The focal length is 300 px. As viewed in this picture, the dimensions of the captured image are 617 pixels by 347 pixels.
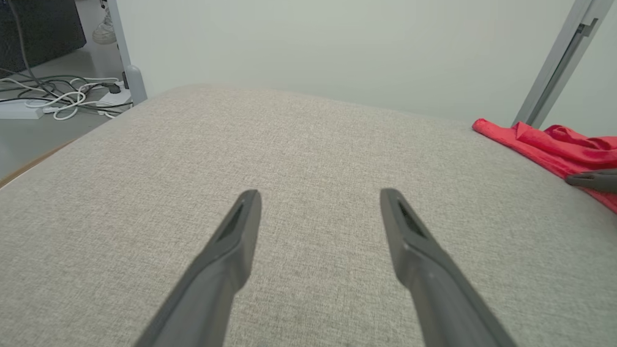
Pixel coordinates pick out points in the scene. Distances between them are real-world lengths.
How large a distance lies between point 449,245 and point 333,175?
110mm

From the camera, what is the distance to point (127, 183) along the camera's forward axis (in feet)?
0.850

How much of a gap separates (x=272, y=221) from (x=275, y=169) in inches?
2.46

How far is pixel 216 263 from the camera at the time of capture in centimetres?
7.5

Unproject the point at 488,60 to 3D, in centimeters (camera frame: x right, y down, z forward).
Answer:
(37.9, -23.7, 60.1)

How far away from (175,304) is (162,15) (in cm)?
82.5

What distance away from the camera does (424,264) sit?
7.3 centimetres

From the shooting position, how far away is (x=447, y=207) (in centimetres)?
24.7

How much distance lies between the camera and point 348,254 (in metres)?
0.208

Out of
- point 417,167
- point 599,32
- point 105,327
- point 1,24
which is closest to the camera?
point 105,327

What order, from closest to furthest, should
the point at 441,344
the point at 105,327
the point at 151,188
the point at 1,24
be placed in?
the point at 441,344 → the point at 105,327 → the point at 151,188 → the point at 1,24

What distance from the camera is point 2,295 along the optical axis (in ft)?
0.604

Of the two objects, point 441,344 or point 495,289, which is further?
point 495,289

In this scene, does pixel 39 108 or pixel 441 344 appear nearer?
pixel 441 344

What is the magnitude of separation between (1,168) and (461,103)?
4.165ft

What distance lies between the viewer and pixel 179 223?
0.226m

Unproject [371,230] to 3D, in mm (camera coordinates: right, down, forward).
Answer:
(47, 42, 225)

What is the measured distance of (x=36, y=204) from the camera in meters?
0.243

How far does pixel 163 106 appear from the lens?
39.4 centimetres

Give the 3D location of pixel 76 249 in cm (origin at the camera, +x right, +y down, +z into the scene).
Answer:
(-15.3, 5.1, 20.9)

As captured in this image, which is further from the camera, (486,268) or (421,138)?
(421,138)

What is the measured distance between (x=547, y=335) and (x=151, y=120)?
1.310 feet

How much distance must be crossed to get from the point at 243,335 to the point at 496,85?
0.696 meters
